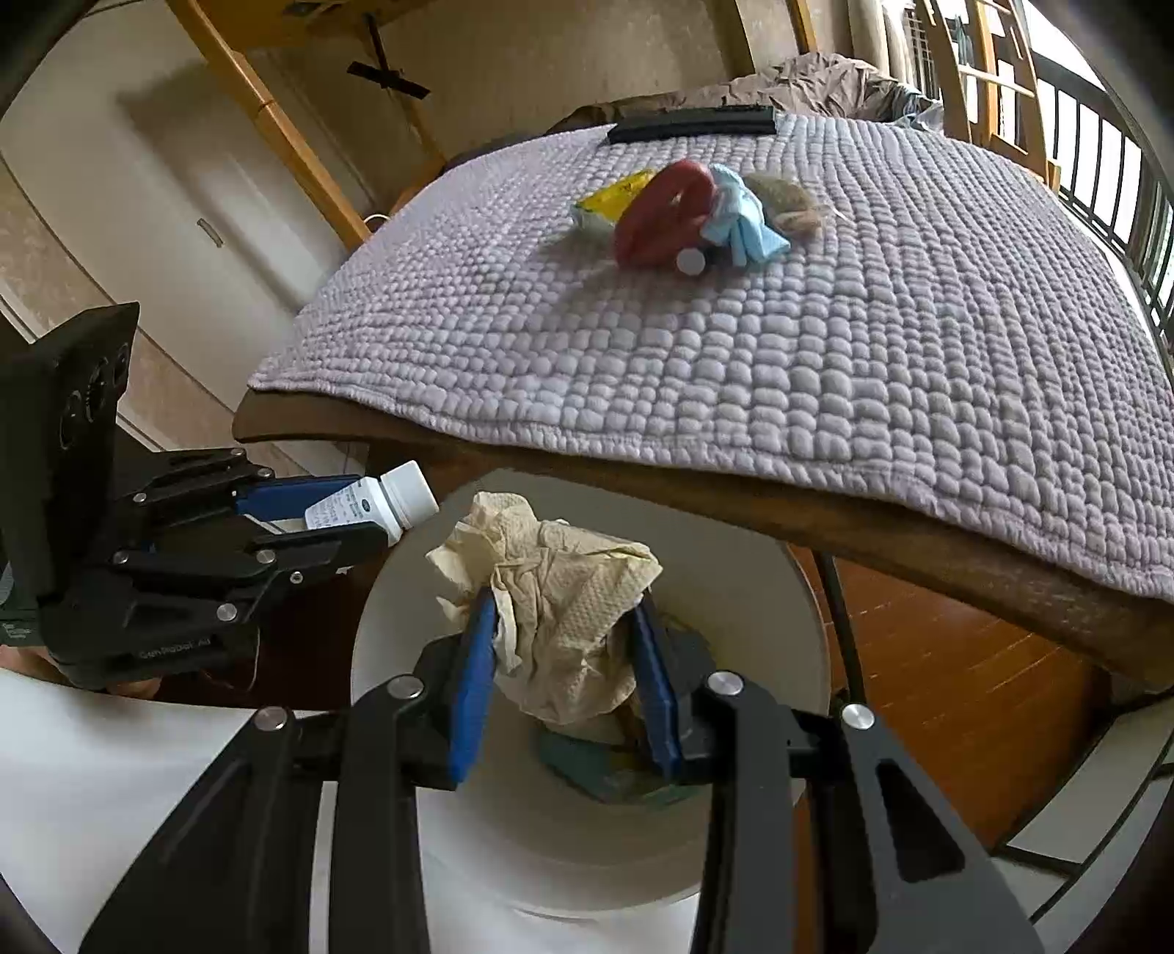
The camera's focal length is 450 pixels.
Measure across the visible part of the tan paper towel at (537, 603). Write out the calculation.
Actual span ~ 4.9 cm
Edges: (503, 690), (569, 525)
Apparent span = sqrt((569 - 503)**2 + (690 - 525)**2) = 178 px
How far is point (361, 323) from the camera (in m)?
0.290
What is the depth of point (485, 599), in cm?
10.7
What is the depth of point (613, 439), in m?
0.161
